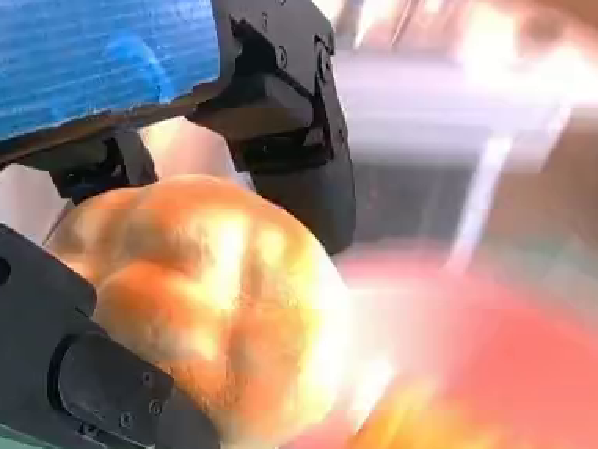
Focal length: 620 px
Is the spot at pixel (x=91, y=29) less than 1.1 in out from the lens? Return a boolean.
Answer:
False
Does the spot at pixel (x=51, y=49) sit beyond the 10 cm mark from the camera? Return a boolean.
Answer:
False
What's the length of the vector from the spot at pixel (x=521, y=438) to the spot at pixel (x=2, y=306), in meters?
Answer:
0.325 m.
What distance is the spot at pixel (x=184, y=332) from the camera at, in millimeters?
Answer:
112 mm.
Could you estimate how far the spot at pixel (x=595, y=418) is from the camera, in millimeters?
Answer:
331 mm.
